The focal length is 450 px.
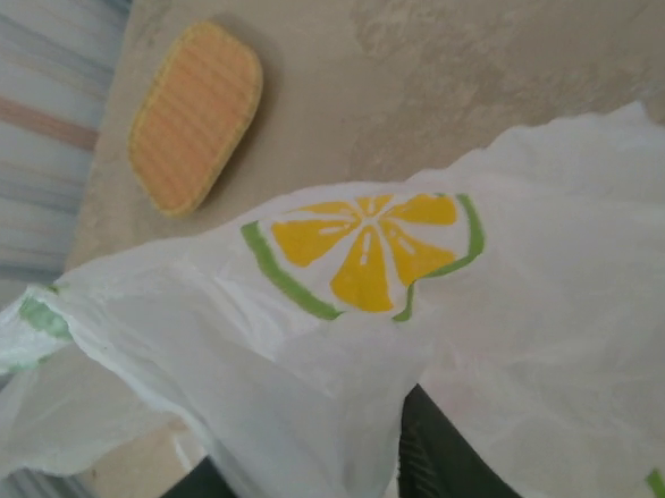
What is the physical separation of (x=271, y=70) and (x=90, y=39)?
423mm

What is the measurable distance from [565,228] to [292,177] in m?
0.24

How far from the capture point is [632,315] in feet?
0.72

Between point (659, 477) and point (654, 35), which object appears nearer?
point (659, 477)

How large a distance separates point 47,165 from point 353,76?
1.783ft

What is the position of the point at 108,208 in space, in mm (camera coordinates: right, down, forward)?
(-308, -56, 618)

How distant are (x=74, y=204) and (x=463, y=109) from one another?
0.65 meters

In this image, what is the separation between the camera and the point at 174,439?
453mm

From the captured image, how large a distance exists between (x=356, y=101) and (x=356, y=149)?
4.4cm

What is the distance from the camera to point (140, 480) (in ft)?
1.57

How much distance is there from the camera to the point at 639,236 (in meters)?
0.22

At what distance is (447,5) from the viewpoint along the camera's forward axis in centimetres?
34.4

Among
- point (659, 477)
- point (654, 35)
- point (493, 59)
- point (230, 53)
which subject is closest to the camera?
point (659, 477)

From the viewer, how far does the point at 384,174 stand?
35.4 centimetres

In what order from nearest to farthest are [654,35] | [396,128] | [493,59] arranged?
[654,35] → [493,59] → [396,128]

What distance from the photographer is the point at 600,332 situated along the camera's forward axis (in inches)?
8.85

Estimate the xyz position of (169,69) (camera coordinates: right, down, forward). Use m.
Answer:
(-0.197, -0.217, 0.544)

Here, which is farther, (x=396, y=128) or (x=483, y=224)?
(x=396, y=128)

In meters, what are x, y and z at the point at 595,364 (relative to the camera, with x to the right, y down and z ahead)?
(0.134, 0.059, 0.223)

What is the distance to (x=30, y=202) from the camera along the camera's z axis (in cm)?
67.9

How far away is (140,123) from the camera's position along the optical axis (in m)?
0.56

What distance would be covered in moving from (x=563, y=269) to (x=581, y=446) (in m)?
0.09
